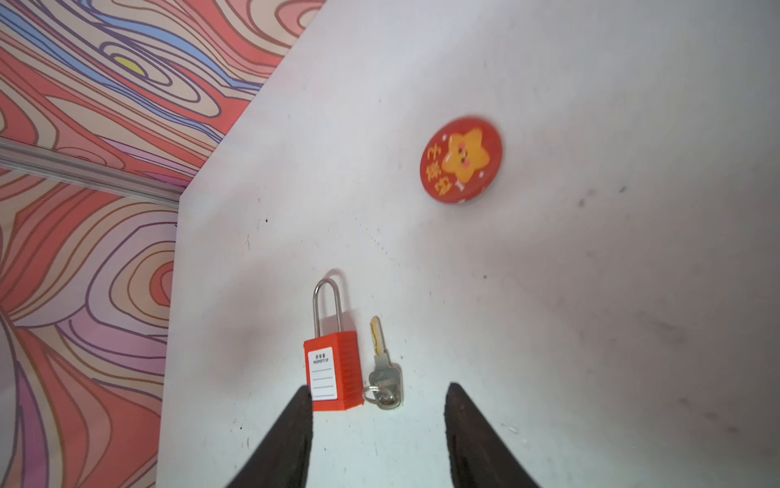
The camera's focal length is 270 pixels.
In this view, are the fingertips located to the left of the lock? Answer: No.
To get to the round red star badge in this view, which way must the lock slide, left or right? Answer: Right.
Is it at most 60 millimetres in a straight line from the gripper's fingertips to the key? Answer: No.
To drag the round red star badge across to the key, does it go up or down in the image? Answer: Down.
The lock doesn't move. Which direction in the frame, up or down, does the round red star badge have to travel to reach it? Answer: Down.
